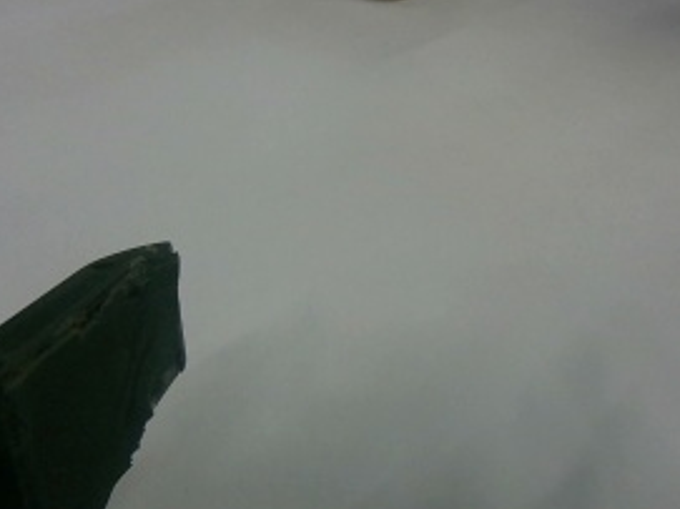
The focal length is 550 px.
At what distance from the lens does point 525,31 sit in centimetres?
29.4

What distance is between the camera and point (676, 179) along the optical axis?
0.210 m

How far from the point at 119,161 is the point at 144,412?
0.170m

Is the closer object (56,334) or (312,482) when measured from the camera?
(56,334)

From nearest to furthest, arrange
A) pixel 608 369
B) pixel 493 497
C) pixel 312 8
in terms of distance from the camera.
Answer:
pixel 493 497 → pixel 608 369 → pixel 312 8

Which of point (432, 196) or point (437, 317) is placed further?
point (432, 196)

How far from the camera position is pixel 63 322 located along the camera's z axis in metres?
0.068

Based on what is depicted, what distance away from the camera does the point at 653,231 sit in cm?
19.1

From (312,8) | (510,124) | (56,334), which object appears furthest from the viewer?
(312,8)

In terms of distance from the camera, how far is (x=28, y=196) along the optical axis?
0.216m

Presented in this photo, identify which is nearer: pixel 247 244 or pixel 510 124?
pixel 247 244

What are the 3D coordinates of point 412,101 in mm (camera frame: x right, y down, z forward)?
(34, -71, 250)

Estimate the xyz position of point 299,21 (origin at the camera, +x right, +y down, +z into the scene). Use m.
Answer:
(-0.022, -0.130, 0.305)

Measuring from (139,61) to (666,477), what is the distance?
0.280 metres

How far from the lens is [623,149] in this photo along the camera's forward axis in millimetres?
223

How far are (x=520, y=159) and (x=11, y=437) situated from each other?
0.667 ft

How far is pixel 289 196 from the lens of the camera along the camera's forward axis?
21.0cm

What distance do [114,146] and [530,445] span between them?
19.6 cm

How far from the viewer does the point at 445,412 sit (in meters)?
0.150

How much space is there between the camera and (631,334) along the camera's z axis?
16.3cm

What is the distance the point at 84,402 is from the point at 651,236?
0.624ft

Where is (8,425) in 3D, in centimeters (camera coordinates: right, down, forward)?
(-3.3, 1.7, 5.9)
